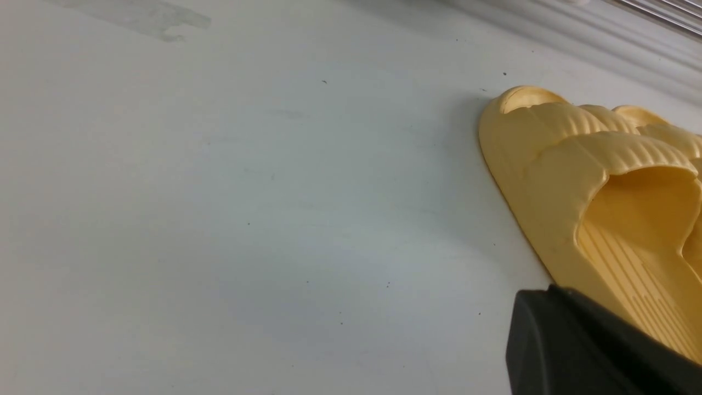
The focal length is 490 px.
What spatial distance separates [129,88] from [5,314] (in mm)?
140

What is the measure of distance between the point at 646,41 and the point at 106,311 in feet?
2.020

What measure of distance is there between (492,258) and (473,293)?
3.2 cm

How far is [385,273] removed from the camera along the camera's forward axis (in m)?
0.248

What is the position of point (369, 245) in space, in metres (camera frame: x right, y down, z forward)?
(0.009, 0.022, 0.256)

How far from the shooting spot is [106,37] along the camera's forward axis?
29.4 centimetres

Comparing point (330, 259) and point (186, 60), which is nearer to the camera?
point (330, 259)

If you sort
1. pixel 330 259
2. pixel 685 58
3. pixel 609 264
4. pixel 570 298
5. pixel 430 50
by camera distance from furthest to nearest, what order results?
pixel 685 58
pixel 430 50
pixel 609 264
pixel 330 259
pixel 570 298

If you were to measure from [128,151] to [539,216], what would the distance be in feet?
0.738

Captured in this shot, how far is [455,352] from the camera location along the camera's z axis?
230 mm

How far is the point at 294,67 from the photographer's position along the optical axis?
1.108ft

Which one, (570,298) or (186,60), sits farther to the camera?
(186,60)

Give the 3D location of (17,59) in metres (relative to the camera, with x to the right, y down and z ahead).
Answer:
(-0.177, -0.076, 0.261)

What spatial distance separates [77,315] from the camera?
7.38 inches

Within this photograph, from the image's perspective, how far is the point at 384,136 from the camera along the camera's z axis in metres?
0.321

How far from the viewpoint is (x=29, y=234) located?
20.2 centimetres

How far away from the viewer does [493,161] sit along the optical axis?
326 mm

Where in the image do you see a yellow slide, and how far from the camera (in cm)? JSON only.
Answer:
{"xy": [592, 180], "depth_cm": 26.6}
